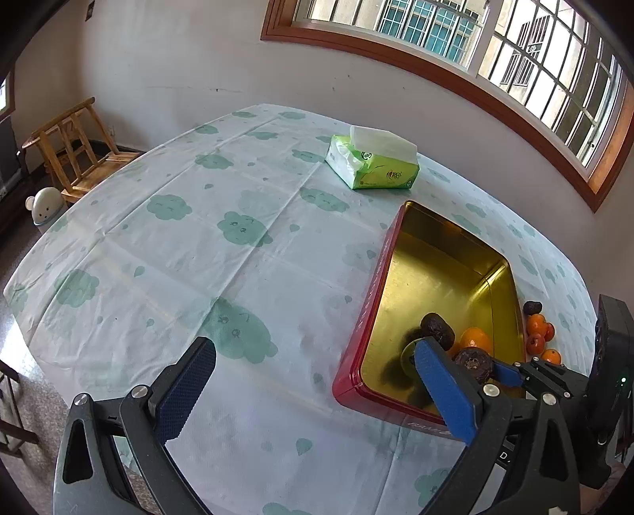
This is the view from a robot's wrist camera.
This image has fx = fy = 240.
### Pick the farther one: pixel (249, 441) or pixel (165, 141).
pixel (165, 141)

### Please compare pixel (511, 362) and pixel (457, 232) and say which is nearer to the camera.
pixel (511, 362)

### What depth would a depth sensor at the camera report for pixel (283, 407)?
approximately 156 millimeters

